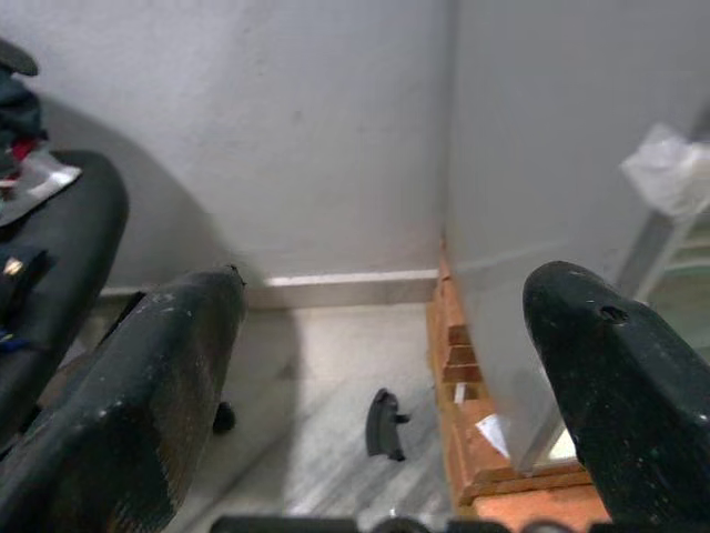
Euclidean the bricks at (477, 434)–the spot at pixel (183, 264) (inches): 26
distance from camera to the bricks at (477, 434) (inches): 24
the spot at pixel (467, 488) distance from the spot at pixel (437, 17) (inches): 25
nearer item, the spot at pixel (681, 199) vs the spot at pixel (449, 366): spot at pixel (681, 199)
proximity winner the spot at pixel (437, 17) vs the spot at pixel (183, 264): spot at pixel (437, 17)
